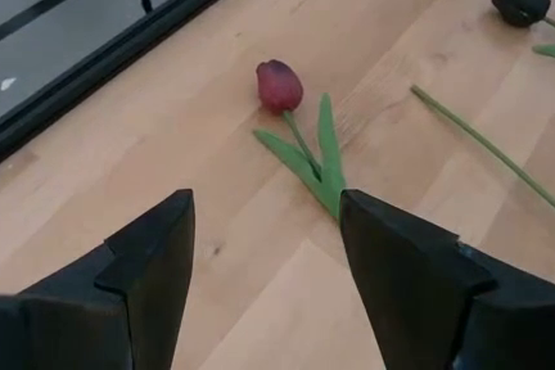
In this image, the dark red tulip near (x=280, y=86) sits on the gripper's right.
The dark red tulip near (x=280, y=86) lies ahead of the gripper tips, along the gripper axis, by 22.0 centimeters.
